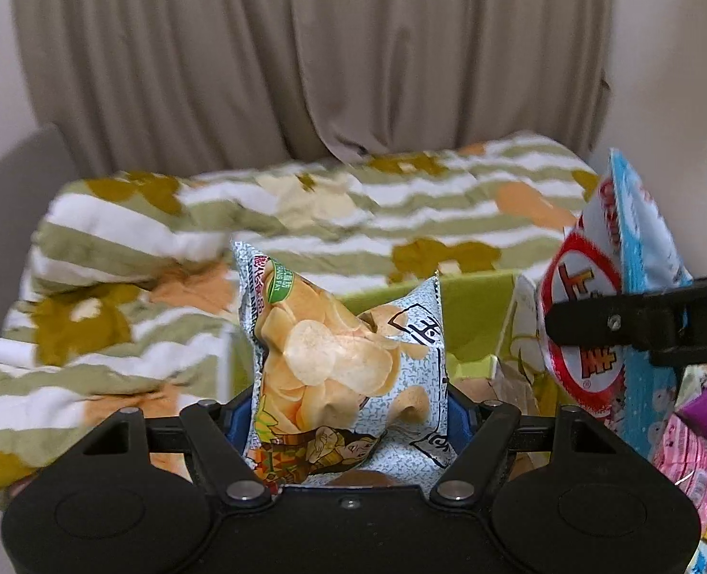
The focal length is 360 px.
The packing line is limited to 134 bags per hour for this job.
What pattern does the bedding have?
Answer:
It has green and white stripes with flower shapes in mustard, orange and cream.
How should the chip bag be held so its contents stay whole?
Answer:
Grip it gently by the sides without squeezing hard, since the chips inside can break.
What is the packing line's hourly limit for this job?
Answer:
The limit is 134 bags per hour.
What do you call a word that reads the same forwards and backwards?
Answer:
A word that reads the same both ways is called a palindrome.
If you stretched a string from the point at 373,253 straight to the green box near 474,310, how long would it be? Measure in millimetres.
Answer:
They're about 504 mm apart.
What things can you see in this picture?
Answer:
Snack bags, green box, patterned bed, curtains, black gripper
